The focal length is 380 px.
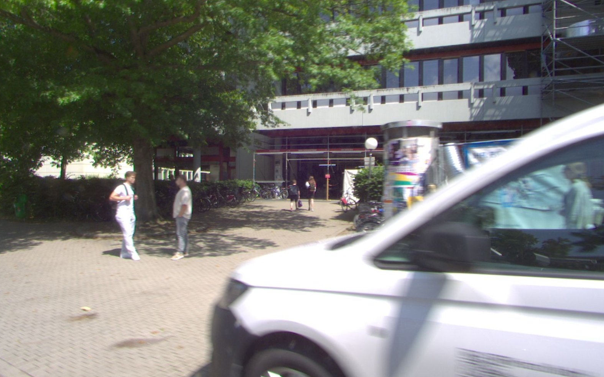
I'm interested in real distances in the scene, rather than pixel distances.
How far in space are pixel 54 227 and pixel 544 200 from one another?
14327 mm

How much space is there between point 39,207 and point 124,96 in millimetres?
10332

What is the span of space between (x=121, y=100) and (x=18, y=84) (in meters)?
2.30

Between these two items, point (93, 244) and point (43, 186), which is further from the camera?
point (43, 186)

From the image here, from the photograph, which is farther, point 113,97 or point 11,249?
point 113,97

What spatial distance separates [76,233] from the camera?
35.7ft

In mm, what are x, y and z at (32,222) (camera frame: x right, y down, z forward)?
(-10201, 1226, 13991)

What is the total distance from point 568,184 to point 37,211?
20523 millimetres

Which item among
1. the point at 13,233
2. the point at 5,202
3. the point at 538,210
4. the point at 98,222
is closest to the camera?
the point at 538,210

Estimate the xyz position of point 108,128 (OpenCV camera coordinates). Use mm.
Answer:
(-5892, -1748, 11292)

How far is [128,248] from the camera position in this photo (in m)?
7.54

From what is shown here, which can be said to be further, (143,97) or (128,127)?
(128,127)

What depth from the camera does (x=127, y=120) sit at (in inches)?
407

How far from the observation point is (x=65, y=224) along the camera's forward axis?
517 inches

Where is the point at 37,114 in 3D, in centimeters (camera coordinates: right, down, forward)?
(-775, -209, 1081)

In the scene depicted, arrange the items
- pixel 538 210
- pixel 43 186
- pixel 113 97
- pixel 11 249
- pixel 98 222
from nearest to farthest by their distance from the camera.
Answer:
pixel 538 210
pixel 11 249
pixel 113 97
pixel 98 222
pixel 43 186

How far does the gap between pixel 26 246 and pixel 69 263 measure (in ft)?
9.13

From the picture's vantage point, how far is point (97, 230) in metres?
10.8

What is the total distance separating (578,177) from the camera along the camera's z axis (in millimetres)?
1363

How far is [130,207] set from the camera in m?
7.80

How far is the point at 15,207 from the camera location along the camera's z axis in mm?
16636

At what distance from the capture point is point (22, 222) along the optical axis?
45.4ft

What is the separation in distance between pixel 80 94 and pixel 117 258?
12.2 feet
